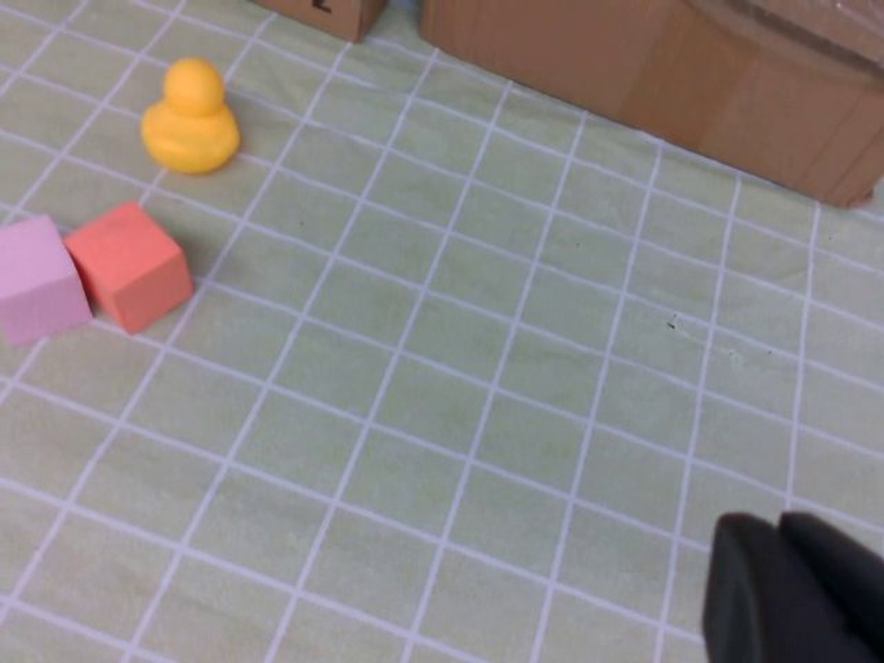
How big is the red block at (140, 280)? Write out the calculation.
Real size: about 4.9 cm
Edge pixels: (99, 218), (163, 315)
Size in the image = sqrt((163 - 99)^2 + (315 - 218)^2) = 116 px
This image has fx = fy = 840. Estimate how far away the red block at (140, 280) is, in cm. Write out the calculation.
Distance = focal length * real size / size in the image = 840 * 4.9 / 116 = 35.5 cm
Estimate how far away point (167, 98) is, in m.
0.406
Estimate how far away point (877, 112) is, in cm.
43.5
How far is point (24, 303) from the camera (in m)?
0.341
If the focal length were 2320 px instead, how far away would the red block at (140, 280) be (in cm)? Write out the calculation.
Distance = focal length * real size / size in the image = 2320 * 4.9 / 116 = 98.0 cm
